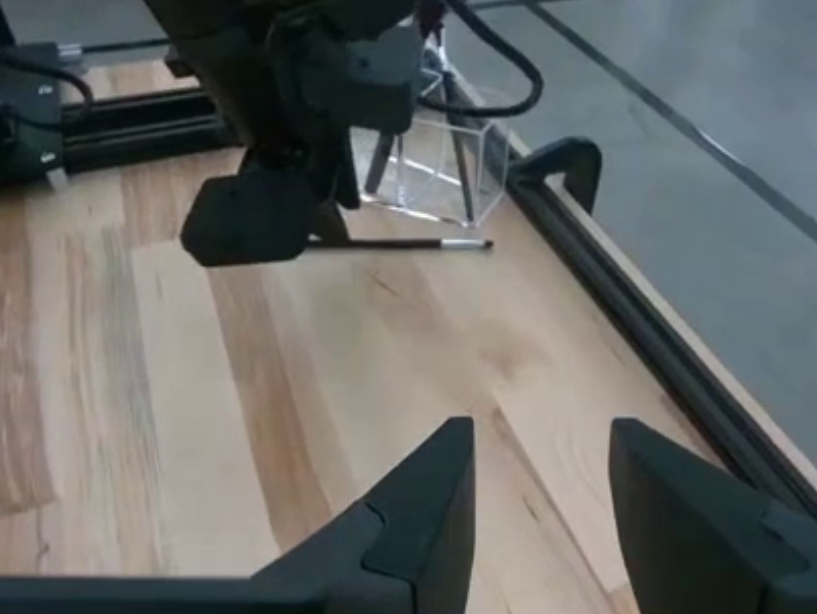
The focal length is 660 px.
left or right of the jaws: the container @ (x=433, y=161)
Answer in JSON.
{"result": "left"}

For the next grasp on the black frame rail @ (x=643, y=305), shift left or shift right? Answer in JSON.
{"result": "right"}

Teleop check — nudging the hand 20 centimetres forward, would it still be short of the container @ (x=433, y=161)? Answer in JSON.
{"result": true}

